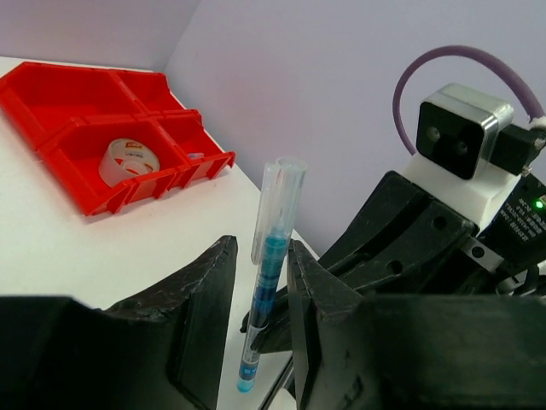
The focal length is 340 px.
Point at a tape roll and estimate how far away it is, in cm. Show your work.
Position in the image: (128, 158)
Endpoints: (99, 168), (150, 150)
Size in the image = √((150 − 99)² + (168 − 150)²) = 54 px
Real size ≈ 9.0 cm
Distance from the camera = focal length × real size ÷ size in the image = 340 × 9.0 ÷ 54 = 56.7 cm
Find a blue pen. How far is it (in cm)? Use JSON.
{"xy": [281, 221], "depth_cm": 12.4}
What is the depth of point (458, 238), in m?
0.170
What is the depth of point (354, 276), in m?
0.171
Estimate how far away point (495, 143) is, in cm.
17.3
